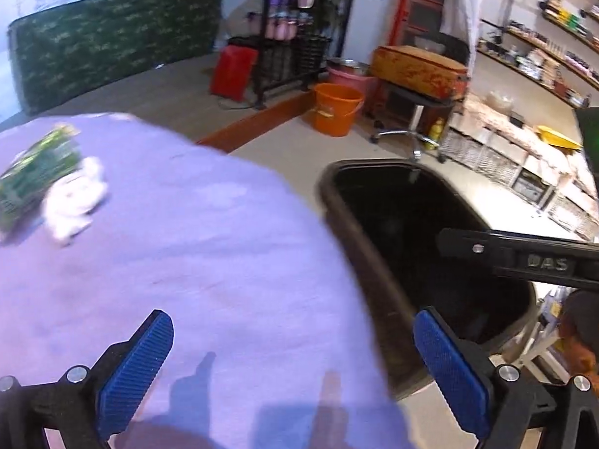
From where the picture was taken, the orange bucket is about 156.6 cm away.
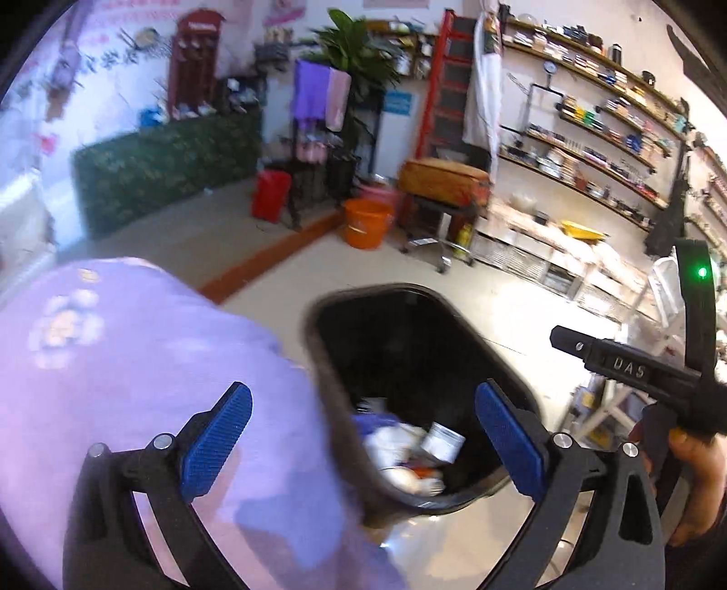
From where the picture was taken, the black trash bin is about 45.8 cm away.
